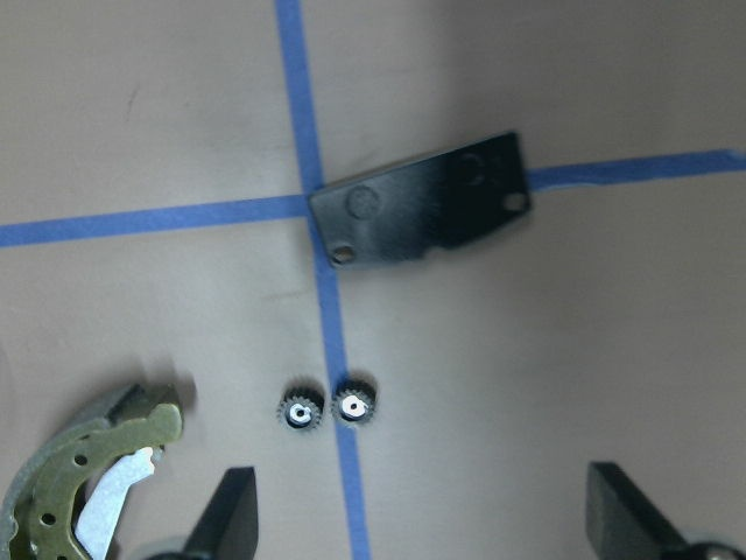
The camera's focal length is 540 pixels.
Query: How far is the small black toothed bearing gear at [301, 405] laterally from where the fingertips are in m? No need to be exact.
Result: Left 0.05 metres
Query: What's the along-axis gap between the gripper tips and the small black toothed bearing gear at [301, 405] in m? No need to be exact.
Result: 0.10 metres
